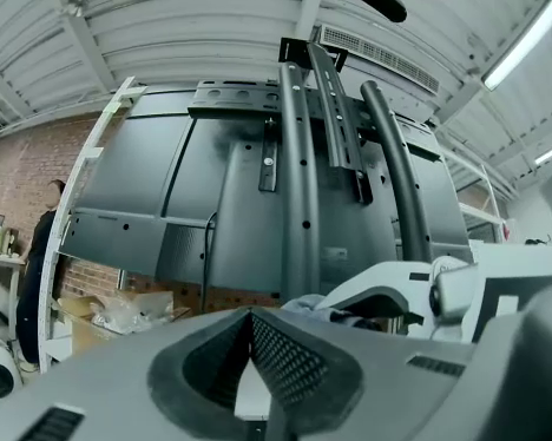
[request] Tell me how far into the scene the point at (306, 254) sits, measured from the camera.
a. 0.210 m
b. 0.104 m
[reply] a. 0.210 m
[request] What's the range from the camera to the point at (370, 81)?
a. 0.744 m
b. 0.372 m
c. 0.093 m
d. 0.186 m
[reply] b. 0.372 m
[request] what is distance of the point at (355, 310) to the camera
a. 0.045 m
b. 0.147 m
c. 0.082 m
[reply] b. 0.147 m
